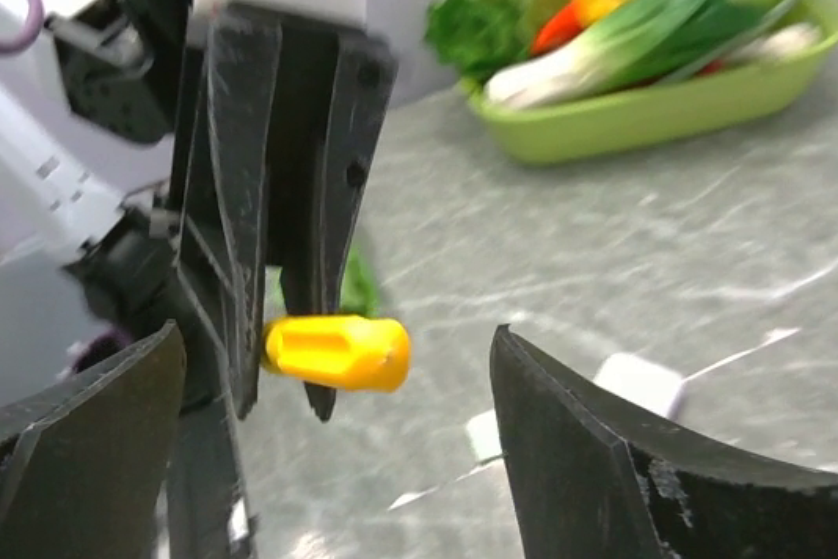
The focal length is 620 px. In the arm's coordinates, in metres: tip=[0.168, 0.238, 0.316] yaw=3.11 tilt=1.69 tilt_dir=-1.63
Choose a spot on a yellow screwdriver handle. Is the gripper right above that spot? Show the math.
Yellow screwdriver handle: pixel (350, 352)
Going straight down, the gripper lands at: (334, 346)
Gap right in the image ≈ 0.007 m
Gap up in the image ≈ -0.012 m
Image right, in the arm's axes = (cos(yaw), sin(yaw)) = (cos(3.11), sin(3.11)) = (-1.000, 0.032)
Image up, in the arm's axes = (-sin(yaw), cos(yaw)) = (-0.032, -1.000)
Move = gap right · image right + gap up · image up = 0.007 · (-1.000, 0.032) + (-0.012) · (-0.032, -1.000) = (-0.007, 0.012) m
Target = tip + move = (0.168, 0.238) + (-0.007, 0.012) = (0.161, 0.250) m
Length of the move = √((-0.007)² + 0.012²) = 0.014 m
Lined up (within 0.02 m)? 0.014 < 0.02, so yes
